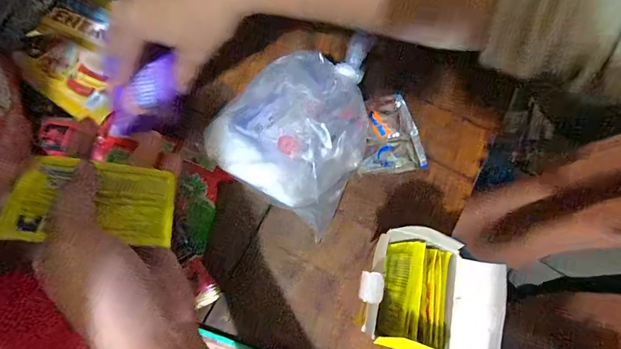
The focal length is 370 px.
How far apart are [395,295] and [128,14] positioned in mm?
266

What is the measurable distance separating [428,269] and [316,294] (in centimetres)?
10.2

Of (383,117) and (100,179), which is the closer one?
(100,179)

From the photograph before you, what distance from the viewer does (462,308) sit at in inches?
8.13

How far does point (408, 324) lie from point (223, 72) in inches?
10.77

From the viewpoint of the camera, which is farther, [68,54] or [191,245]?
[68,54]

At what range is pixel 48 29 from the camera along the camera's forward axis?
12.86 inches

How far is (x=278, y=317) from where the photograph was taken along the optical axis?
11.47 inches

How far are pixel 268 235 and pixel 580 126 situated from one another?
0.249m

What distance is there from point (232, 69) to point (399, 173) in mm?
185

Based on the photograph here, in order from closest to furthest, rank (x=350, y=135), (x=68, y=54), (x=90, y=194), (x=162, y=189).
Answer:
1. (x=90, y=194)
2. (x=162, y=189)
3. (x=350, y=135)
4. (x=68, y=54)

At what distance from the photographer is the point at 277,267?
0.993 feet

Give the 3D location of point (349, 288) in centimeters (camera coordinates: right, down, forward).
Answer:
(3.1, 9.0, 29.5)

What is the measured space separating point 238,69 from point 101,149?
0.452ft

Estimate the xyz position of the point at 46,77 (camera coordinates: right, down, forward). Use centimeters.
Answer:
(-22.1, -8.1, 31.8)

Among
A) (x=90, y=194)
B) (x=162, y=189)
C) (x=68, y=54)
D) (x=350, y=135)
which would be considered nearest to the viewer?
(x=90, y=194)

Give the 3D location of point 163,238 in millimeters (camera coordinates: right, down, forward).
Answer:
(-80, 35, 205)

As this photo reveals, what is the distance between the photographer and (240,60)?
358mm

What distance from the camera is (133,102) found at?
32.0 cm

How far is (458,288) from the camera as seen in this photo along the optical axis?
0.695 feet

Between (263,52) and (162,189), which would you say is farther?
(263,52)

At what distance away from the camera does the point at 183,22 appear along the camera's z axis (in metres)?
0.254

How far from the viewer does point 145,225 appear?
207 mm
